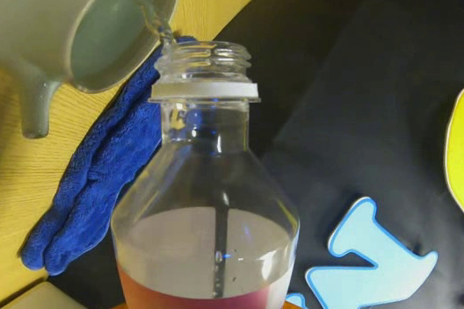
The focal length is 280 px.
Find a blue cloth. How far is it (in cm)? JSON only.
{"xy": [58, 240], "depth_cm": 28.2}
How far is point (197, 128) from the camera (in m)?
0.084
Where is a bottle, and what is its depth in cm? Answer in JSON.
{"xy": [203, 217], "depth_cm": 7.8}
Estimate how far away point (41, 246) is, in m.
0.276
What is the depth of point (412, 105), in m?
0.382
